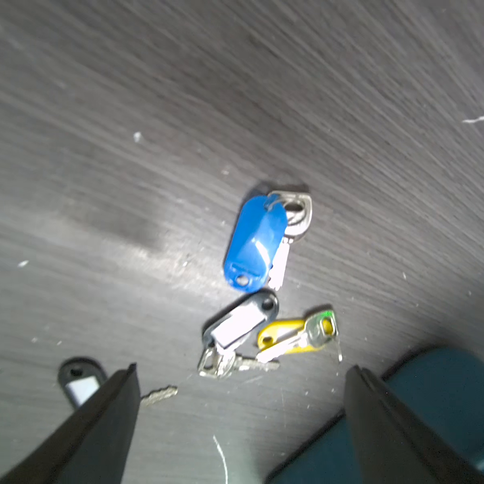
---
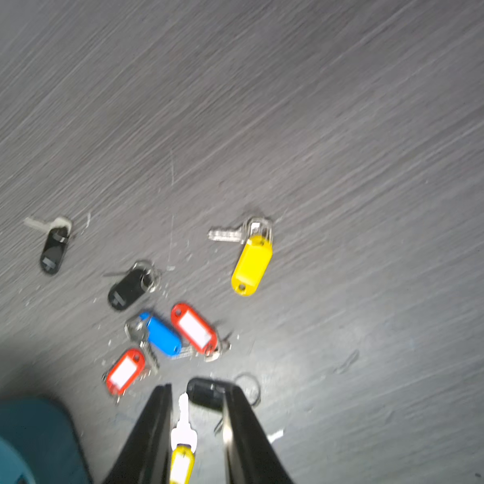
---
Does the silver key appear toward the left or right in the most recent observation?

left

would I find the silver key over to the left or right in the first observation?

right

